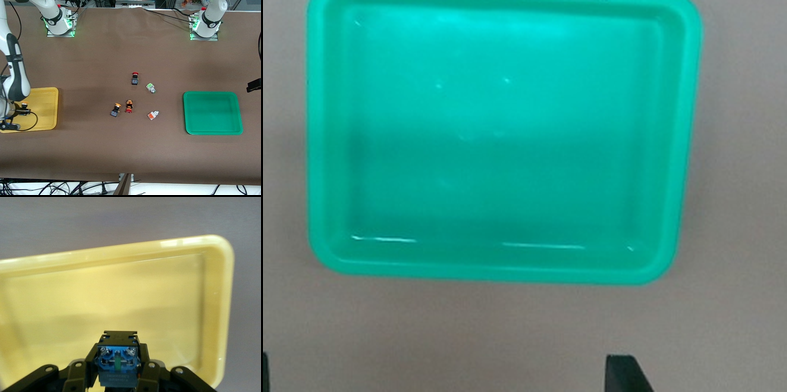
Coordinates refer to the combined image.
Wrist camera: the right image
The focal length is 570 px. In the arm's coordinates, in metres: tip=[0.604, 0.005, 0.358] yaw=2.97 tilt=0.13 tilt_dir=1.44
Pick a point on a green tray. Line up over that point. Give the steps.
Green tray: pixel (500, 133)
Where the gripper would land: (460, 134)
Gap right in the image ~ 0.036 m
Gap up in the image ~ 0.001 m
Image right, in the arm's axes = (cos(yaw), sin(yaw)) = (cos(2.97), sin(2.97)) = (-0.985, 0.171)
Image up, in the arm's axes = (-sin(yaw), cos(yaw)) = (-0.171, -0.985)
Move = gap right * image right + gap up * image up = 0.036 * (-0.985, 0.171) + 0.001 * (-0.171, -0.985) = (-0.036, 0.005) m
New position = tip + move = (0.604, 0.005) + (-0.036, 0.005) = (0.568, 0.010) m
Distance to move = sqrt((-0.036)**2 + 0.005**2) = 0.036 m
Already lined up (within 0.02 m)? 0.036 >= 0.02, so no
